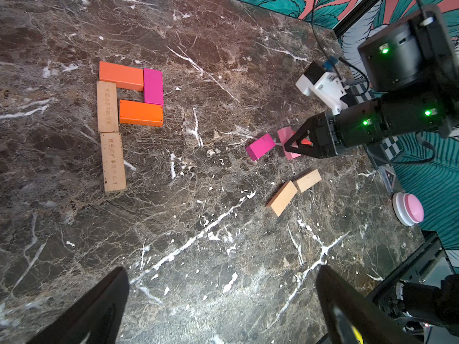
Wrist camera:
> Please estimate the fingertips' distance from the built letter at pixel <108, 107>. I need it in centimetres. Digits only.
27
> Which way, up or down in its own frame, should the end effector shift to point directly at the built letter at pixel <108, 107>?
up
